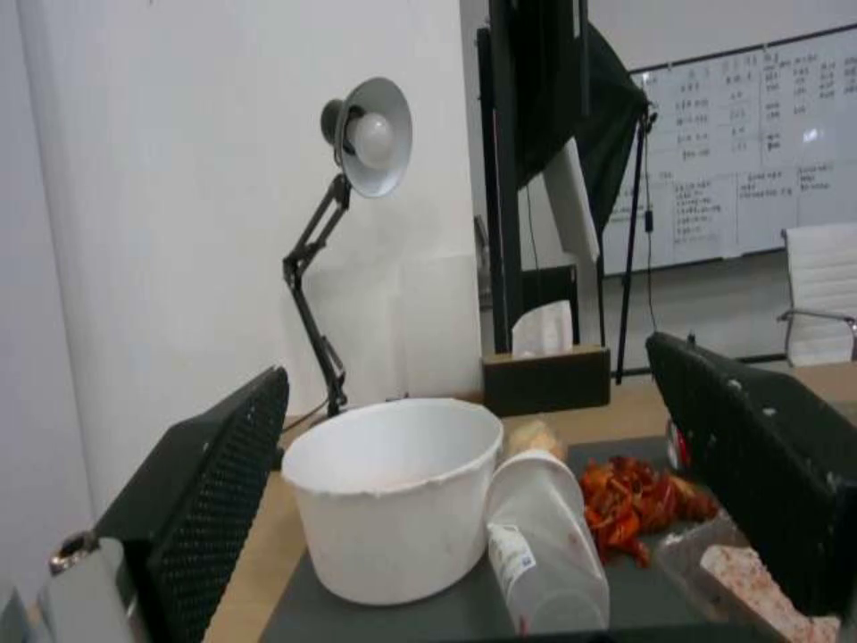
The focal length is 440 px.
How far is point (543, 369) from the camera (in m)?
0.77
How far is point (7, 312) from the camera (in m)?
0.79
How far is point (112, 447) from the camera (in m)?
0.96
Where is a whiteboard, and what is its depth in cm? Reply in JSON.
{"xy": [754, 135], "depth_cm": 245.7}
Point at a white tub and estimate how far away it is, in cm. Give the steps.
Position in the image: (427, 480)
Edge pixels: (305, 532), (495, 466)
Apparent span = √((495 - 305)² + (532 - 466)²) = 201 px
True span ≈ 17.6 cm
Depth = focal length × true span / apparent span = 440 × 17.6 / 201 = 38.5 cm
